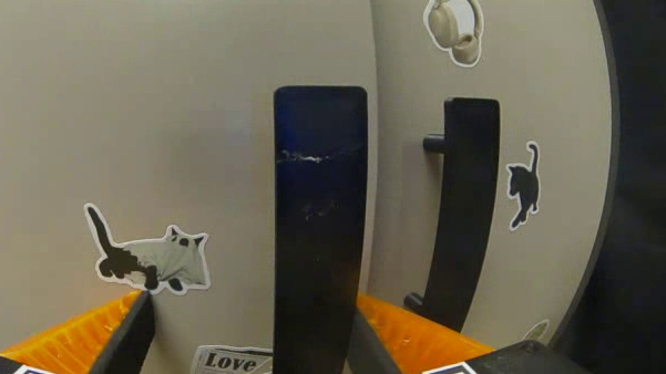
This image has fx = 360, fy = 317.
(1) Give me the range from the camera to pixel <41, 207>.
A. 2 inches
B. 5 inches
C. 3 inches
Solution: B
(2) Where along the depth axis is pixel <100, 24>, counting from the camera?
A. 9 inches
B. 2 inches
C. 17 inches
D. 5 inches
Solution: D
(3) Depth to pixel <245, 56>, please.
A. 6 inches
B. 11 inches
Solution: A
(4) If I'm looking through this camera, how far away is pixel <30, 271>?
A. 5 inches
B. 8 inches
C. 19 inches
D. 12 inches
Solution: A
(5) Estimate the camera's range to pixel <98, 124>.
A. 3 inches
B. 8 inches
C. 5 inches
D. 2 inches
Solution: C
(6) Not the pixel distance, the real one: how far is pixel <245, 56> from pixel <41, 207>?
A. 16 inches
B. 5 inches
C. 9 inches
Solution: B
